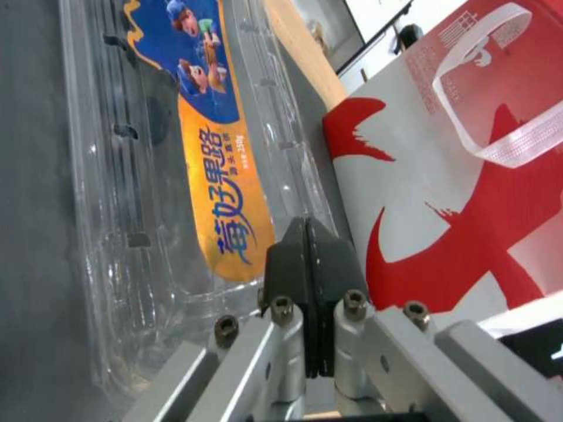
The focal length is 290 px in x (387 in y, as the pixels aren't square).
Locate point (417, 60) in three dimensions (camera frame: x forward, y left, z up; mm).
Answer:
(383, -184, 155)

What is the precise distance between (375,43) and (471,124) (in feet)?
9.659

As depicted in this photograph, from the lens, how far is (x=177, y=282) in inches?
5.94

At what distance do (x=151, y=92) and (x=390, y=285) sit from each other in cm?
28.8

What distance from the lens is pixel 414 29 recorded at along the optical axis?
2677mm

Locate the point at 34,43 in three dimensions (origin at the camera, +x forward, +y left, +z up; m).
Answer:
(0.123, 0.108, 0.056)

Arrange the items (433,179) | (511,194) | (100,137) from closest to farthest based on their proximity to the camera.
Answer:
(100,137) → (511,194) → (433,179)

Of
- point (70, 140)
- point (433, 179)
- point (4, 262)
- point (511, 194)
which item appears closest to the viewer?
point (4, 262)

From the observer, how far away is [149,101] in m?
0.174

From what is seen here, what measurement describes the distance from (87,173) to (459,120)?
13.67 inches

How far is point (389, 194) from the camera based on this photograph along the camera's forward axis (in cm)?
35.6

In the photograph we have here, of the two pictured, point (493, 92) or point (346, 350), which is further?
point (493, 92)

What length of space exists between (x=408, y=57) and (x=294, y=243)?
364 mm

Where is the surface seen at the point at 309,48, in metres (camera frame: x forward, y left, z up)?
(0.618, -0.062, 0.269)

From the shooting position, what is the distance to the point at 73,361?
9.6 centimetres

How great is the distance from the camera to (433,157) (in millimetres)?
329

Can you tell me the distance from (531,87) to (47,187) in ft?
1.265

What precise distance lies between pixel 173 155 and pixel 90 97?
4.8cm

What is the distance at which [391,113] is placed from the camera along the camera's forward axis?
0.383 meters

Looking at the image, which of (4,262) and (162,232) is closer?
(4,262)

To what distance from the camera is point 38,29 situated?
5.00 inches

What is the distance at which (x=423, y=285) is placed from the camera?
0.313 meters

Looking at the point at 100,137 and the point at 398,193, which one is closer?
the point at 100,137
